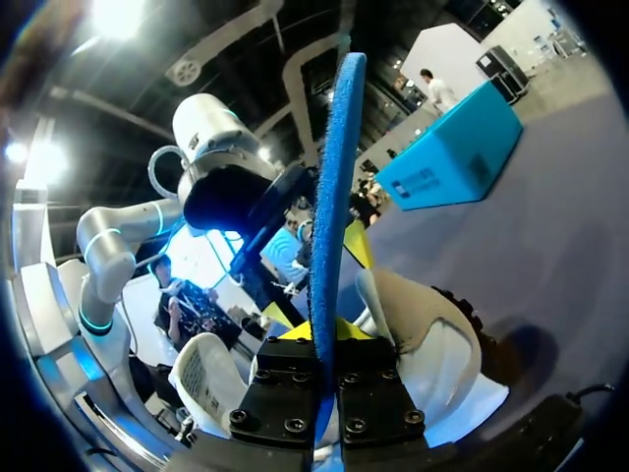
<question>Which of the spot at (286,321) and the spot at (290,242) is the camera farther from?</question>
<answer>the spot at (290,242)</answer>
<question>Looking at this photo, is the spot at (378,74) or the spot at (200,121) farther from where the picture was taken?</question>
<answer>the spot at (378,74)</answer>
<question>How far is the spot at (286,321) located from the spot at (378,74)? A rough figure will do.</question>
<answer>834 centimetres</answer>
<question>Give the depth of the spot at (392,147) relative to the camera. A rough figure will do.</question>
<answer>689 centimetres</answer>
